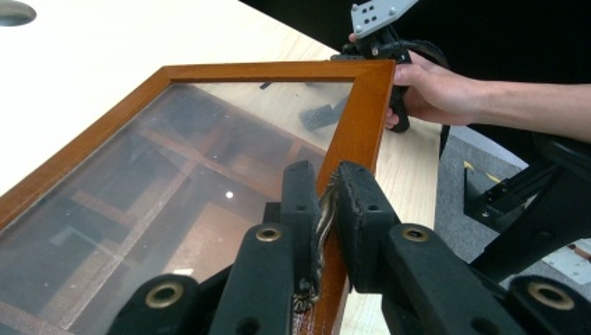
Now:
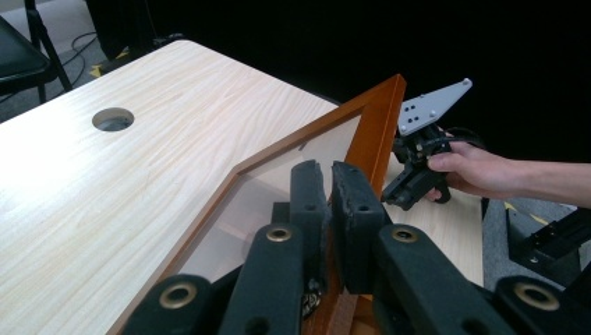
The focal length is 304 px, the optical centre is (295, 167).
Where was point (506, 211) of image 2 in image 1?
[465, 170]
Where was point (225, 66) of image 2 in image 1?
out of view
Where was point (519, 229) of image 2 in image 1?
[474, 186]
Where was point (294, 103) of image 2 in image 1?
[245, 22]
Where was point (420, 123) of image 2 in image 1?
[377, 23]
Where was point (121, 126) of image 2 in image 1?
[18, 21]
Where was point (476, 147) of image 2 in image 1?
[438, 65]
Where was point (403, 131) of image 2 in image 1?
[358, 32]
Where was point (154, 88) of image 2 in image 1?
out of view
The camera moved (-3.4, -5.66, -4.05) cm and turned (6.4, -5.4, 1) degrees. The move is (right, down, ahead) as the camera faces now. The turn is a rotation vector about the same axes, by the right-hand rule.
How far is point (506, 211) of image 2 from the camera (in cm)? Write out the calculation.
In image 1: (465, 170)
Lens distortion: small
Corrected for the turn = (465, 170) rotated by (-6.4, 5.4, -1) degrees = (507, 202)
Shift in y = 202 - 211 = -9 px, too small to triangulate
Estimated depth: about 158.3 cm
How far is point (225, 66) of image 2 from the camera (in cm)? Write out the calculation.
In image 1: out of view, so can't triangulate
Estimated depth: about 55.4 cm
